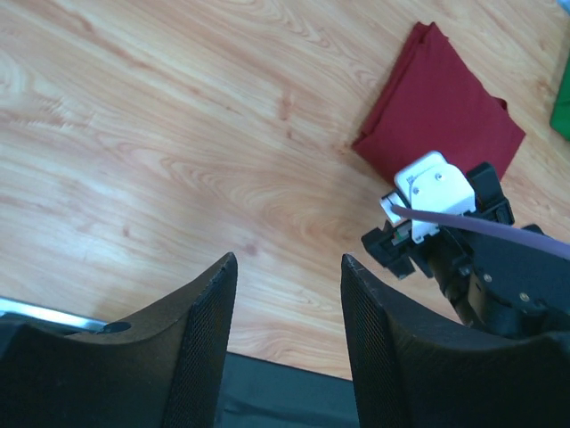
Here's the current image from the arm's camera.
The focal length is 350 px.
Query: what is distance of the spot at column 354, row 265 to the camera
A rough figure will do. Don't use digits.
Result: Thirteen centimetres
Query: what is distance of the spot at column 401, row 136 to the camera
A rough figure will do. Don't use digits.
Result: Forty-four centimetres
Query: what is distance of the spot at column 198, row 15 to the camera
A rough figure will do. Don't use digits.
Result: Thirty-six centimetres
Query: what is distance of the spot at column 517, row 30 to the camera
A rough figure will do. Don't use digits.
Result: Fifty-six centimetres
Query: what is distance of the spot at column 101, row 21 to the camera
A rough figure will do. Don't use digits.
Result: Thirty-three centimetres
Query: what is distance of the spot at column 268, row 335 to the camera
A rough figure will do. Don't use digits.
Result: Forty-one centimetres
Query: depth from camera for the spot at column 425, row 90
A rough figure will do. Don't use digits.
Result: Forty-six centimetres
